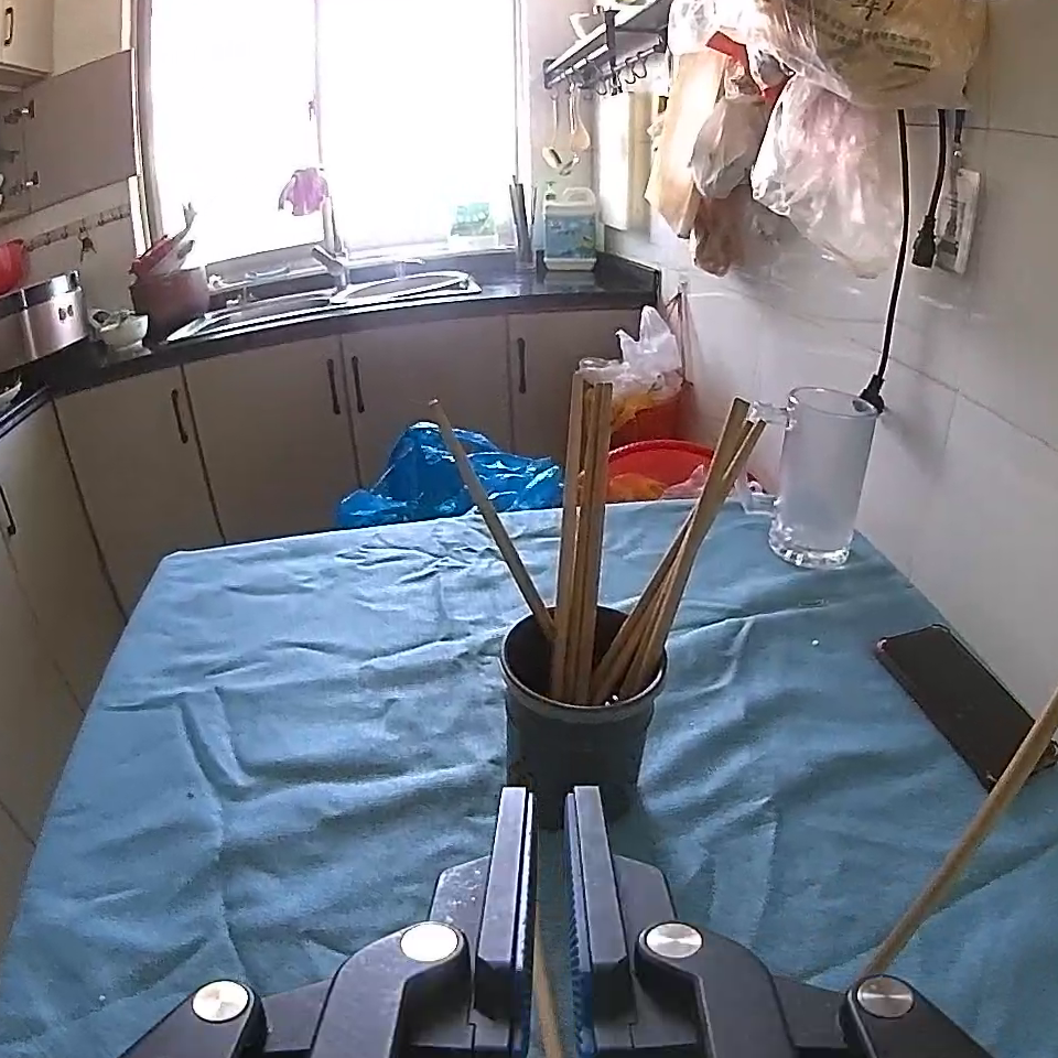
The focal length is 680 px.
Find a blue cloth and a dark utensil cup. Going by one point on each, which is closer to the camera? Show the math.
Blue cloth: pixel (290, 745), depth ≈ 41.5 cm
Dark utensil cup: pixel (559, 745), depth ≈ 32.2 cm
Compare the depths: 32.2 < 41.5
Closer: dark utensil cup
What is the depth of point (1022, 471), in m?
0.54
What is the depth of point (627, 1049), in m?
0.07
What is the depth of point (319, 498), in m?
1.52
